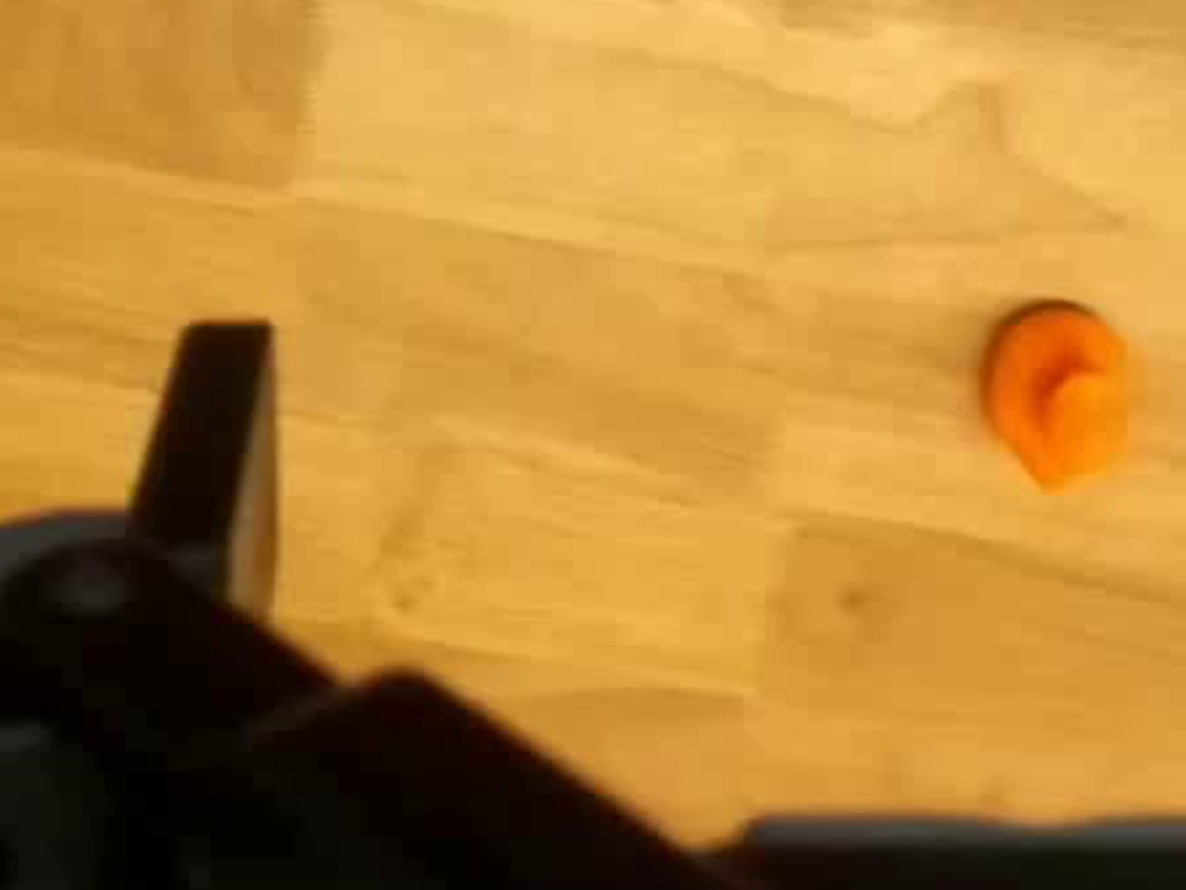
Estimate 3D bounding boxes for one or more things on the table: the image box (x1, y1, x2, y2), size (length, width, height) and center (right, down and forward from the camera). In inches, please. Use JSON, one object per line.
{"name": "orange rubber duck", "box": [981, 301, 1130, 490], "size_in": [1.8, 1.4, 1.1], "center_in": [5.2, -0.8, 22.6]}

